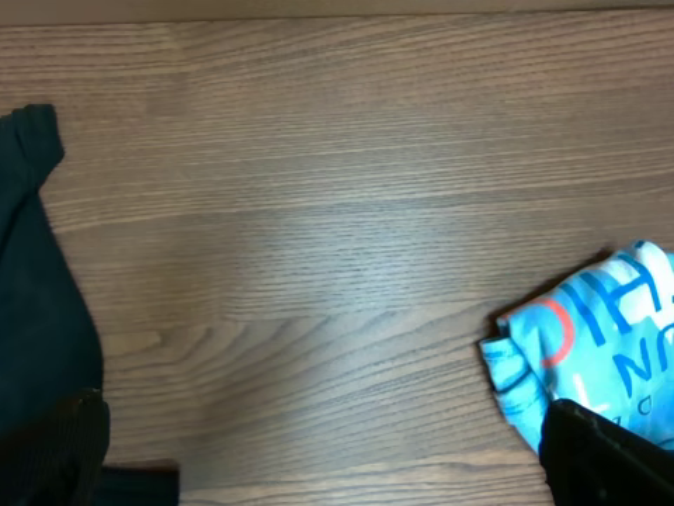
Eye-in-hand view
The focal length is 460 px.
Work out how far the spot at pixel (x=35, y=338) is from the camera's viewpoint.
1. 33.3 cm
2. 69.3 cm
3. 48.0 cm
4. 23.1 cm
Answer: 1
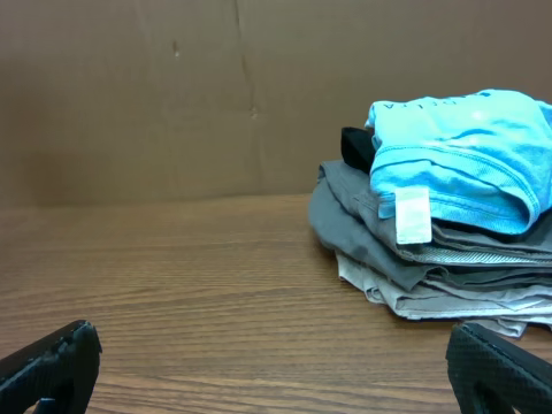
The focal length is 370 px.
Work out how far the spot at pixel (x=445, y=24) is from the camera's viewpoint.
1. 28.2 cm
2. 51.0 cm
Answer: 2
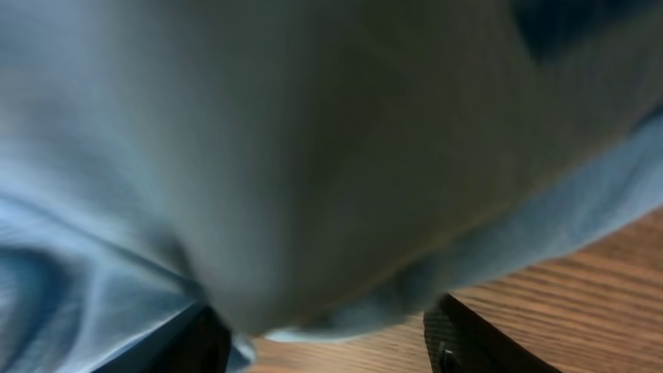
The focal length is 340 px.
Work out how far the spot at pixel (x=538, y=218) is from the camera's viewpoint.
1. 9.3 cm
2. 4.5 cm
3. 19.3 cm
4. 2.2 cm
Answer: 1
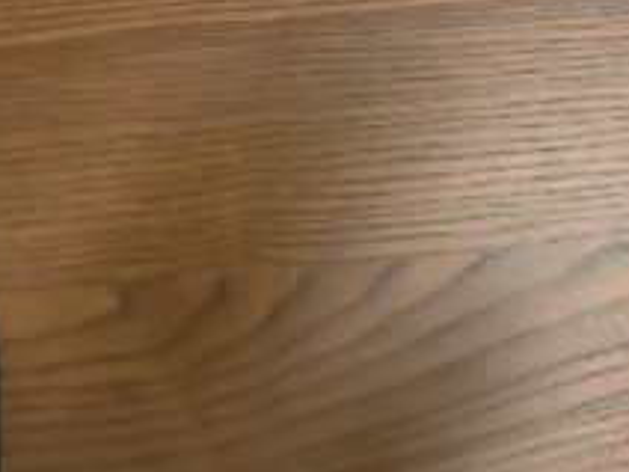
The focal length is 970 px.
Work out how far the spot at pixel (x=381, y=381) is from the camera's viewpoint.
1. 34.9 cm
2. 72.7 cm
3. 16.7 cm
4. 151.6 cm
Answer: 1
